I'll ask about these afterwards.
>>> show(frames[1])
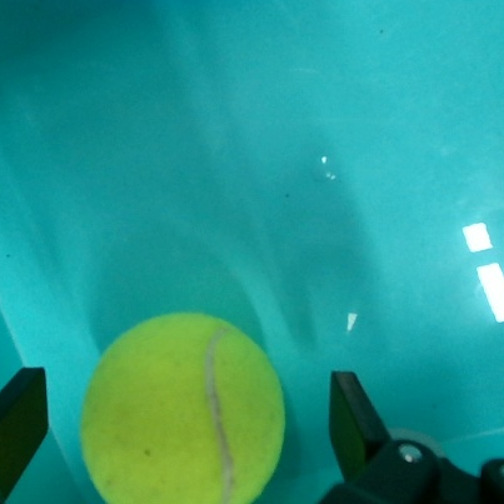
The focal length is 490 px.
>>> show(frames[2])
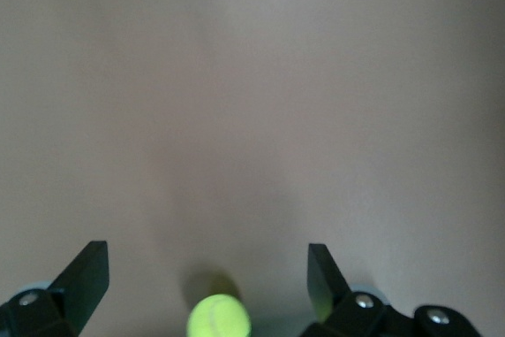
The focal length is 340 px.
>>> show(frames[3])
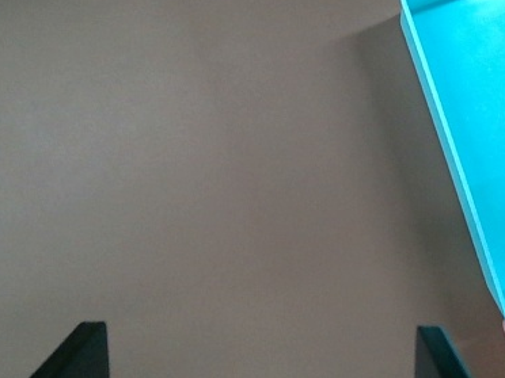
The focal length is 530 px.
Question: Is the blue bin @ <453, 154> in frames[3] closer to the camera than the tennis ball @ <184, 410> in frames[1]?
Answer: Nope

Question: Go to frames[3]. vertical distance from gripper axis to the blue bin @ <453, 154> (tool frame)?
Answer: Up: 2.2 centimetres

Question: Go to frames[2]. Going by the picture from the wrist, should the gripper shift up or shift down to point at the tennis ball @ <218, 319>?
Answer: Down

